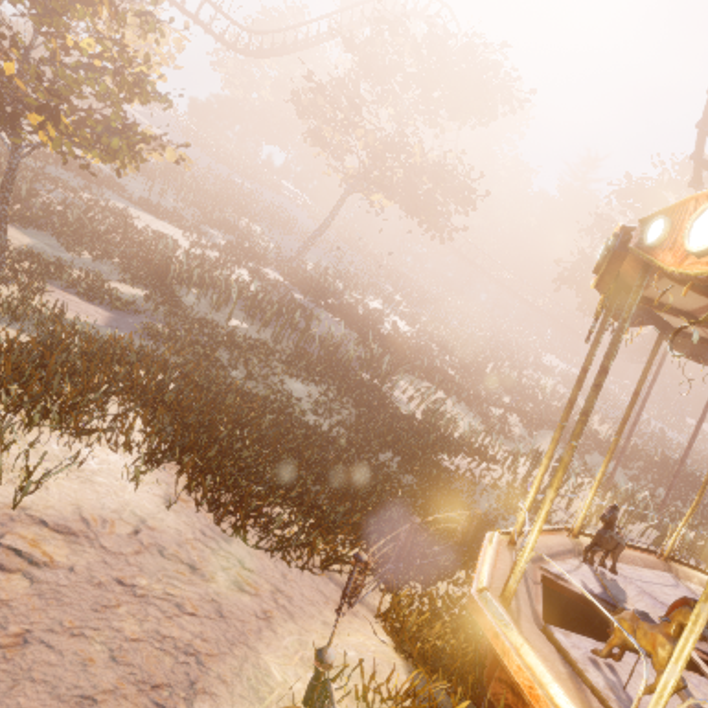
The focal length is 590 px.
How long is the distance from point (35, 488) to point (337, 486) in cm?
526

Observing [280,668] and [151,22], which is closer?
[280,668]

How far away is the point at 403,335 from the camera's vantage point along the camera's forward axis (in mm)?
33001

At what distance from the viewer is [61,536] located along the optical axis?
16.3 ft

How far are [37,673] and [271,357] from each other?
11.9 m

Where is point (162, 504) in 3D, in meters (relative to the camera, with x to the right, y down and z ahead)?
(-1.95, 1.60, 6.34)

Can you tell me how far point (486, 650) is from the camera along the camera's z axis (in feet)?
20.4

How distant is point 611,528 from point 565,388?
42134 millimetres

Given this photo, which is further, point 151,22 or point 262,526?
point 151,22

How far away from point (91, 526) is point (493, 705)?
3977 mm

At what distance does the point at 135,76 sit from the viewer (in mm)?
12573

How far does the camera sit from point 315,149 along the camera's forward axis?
63.1 metres

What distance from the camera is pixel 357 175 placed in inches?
1367

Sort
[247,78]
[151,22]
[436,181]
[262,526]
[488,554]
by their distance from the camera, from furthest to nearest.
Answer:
[247,78] > [436,181] > [151,22] > [262,526] > [488,554]

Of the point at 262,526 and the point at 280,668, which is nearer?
the point at 280,668

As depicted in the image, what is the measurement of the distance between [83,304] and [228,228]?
1976cm

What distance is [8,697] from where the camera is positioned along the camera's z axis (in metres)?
3.23

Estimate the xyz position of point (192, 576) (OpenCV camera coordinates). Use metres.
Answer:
(-1.41, 2.00, 5.29)

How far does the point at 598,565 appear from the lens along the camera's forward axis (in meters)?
7.10

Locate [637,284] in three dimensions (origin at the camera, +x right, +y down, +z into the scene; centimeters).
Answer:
(248, -60, 493)

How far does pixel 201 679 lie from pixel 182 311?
1343cm

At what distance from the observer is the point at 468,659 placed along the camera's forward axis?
5830mm

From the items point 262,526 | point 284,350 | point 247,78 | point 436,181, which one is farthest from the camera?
point 247,78
